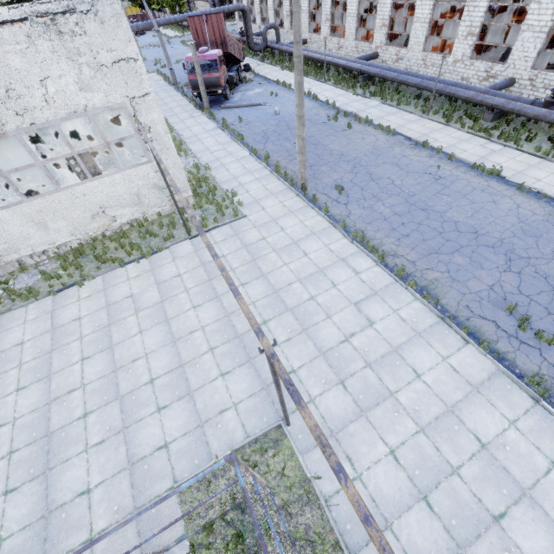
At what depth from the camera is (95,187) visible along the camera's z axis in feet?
40.6

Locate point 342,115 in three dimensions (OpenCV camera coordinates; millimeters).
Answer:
(4973, -12285, 21078)

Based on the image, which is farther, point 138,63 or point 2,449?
point 138,63

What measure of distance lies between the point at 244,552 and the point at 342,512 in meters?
2.25

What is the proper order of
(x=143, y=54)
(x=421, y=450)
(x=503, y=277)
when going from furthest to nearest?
(x=143, y=54)
(x=503, y=277)
(x=421, y=450)

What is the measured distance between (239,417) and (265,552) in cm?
484

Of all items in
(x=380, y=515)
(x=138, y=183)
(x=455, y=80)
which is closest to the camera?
(x=380, y=515)

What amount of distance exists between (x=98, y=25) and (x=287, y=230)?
9.75 meters

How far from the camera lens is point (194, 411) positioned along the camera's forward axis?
7.96 m

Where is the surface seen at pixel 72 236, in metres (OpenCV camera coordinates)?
(-9.76, -1.92, 13.21)

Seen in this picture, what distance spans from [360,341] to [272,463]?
428 centimetres

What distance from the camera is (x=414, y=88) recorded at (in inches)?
917

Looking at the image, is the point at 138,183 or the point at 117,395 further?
the point at 138,183

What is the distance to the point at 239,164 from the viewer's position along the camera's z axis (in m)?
17.6

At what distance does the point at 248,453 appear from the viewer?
7148 mm

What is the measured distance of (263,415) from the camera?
771cm

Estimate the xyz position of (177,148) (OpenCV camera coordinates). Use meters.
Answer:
(-7.10, -9.13, 19.67)

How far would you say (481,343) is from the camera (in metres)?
8.25

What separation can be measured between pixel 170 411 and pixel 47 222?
1046 cm

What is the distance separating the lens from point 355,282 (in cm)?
1044

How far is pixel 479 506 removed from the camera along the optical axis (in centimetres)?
605

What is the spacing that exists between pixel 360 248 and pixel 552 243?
23.8ft

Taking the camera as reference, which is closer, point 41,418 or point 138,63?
point 41,418
